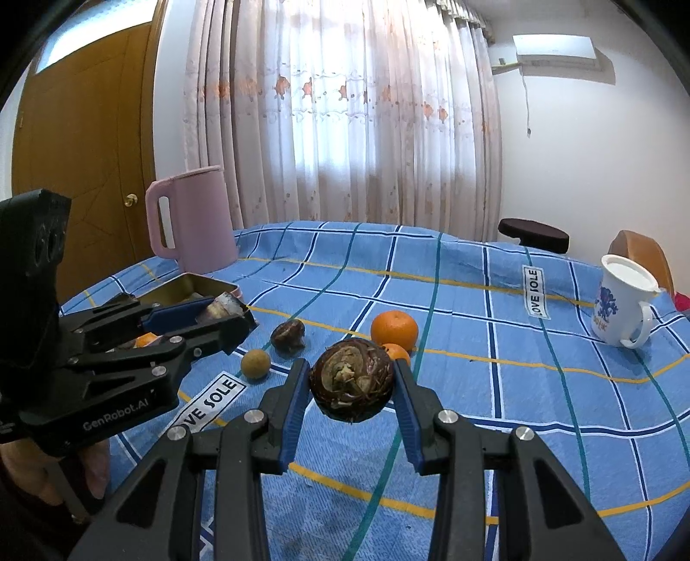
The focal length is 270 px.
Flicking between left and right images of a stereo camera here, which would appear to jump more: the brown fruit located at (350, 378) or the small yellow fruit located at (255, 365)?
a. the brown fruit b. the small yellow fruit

a. the brown fruit

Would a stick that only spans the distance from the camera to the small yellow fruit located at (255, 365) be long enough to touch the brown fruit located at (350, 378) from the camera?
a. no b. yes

b. yes

